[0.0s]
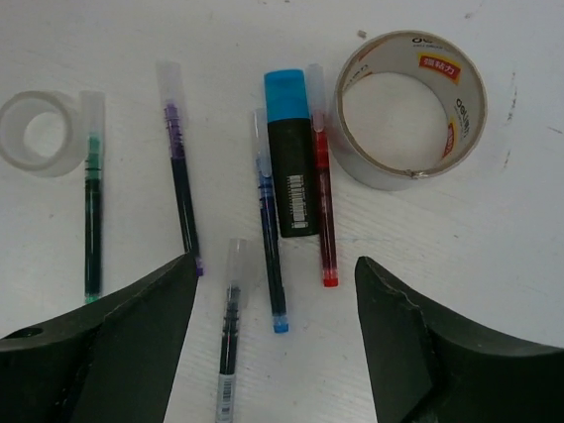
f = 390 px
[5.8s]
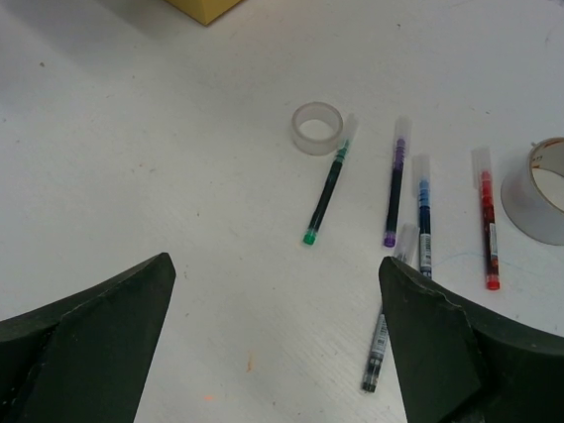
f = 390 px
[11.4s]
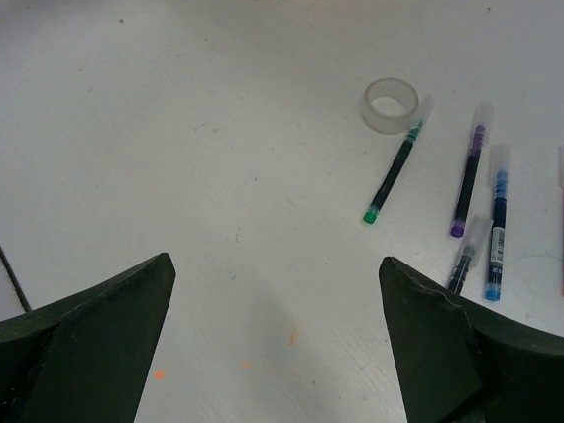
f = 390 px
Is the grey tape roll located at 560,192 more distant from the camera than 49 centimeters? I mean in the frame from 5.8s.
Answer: nope
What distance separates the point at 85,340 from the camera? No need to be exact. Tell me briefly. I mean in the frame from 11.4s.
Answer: Depth: 9 centimeters.
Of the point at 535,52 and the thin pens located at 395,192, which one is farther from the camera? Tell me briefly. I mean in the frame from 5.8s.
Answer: The point at 535,52, I'd say.
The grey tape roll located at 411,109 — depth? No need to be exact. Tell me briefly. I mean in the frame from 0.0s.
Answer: 26 centimeters from the camera.
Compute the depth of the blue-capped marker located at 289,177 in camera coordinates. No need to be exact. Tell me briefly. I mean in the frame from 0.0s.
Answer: About 24 centimeters.
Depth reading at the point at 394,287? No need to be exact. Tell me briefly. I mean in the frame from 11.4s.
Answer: Estimated at 13 centimeters.
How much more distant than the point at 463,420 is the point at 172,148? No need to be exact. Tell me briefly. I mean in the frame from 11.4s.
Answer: Around 28 centimeters deeper.
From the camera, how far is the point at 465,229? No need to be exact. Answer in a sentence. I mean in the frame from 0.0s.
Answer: The camera is 25 centimeters from the point at 465,229.
